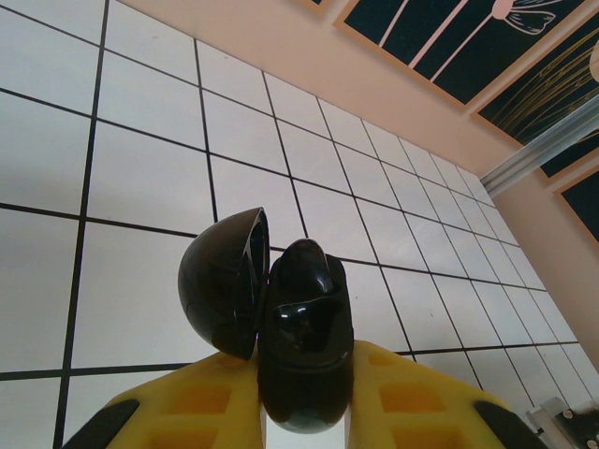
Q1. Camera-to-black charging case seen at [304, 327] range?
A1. 7.7 centimetres

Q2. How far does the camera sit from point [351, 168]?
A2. 51.4 centimetres

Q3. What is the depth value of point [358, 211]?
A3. 46.1 centimetres

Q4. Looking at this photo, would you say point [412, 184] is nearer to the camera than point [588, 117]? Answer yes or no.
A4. Yes

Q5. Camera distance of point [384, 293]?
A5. 39.8 centimetres

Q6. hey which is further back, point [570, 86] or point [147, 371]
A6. Point [570, 86]

